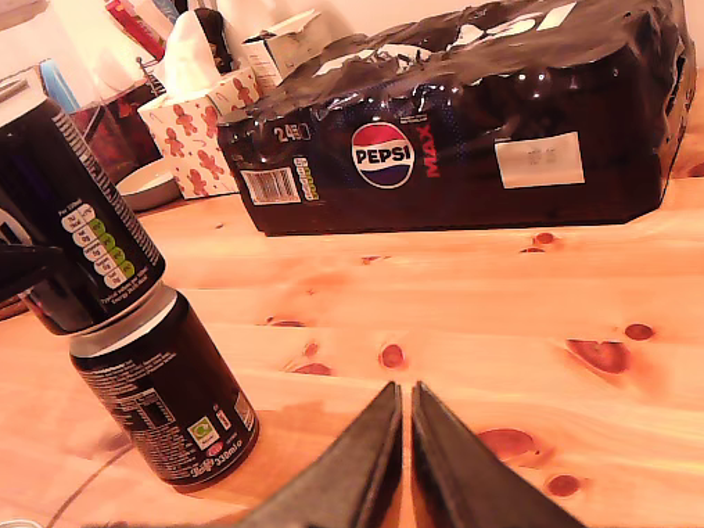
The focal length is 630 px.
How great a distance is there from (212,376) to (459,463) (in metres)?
0.281

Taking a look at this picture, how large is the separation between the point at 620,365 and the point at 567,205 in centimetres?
15.7

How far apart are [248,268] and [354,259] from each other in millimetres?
115

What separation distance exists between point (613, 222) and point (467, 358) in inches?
6.32

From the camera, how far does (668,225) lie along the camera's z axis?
0.420m

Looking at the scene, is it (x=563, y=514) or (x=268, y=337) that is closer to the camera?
(x=563, y=514)

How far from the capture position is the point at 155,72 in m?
0.818

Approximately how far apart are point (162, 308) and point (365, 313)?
6.64 inches

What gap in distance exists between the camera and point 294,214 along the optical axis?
60.7 centimetres

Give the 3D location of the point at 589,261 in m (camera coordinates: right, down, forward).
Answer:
(0.162, -0.002, 0.418)

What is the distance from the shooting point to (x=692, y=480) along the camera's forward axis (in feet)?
0.857

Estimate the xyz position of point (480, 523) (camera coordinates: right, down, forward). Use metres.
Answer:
(0.016, 0.032, 0.077)

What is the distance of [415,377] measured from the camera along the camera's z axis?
38.3cm

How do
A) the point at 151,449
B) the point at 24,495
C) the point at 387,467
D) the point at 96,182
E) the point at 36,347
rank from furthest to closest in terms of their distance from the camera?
the point at 36,347 → the point at 24,495 → the point at 151,449 → the point at 96,182 → the point at 387,467

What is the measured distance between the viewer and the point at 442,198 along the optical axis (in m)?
0.507

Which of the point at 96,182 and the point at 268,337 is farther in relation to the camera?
the point at 268,337

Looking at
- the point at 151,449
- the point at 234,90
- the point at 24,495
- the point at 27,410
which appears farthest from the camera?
the point at 234,90

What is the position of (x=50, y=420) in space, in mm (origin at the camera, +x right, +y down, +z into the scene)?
(-228, 119, 495)

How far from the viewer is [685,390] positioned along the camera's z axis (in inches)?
11.86

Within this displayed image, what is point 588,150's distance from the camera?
16.62 inches

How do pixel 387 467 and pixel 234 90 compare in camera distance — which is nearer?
pixel 387 467

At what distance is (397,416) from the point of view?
0.113 metres

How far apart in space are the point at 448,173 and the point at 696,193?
0.181 meters
